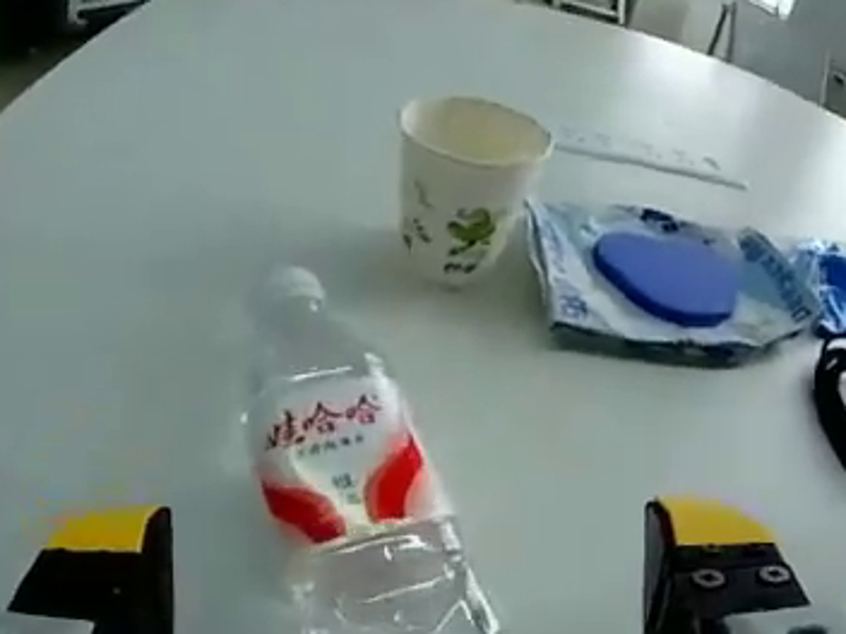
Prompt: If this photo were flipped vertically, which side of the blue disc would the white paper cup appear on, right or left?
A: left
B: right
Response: A

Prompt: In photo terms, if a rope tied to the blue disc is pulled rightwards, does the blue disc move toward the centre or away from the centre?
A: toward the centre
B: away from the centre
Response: B

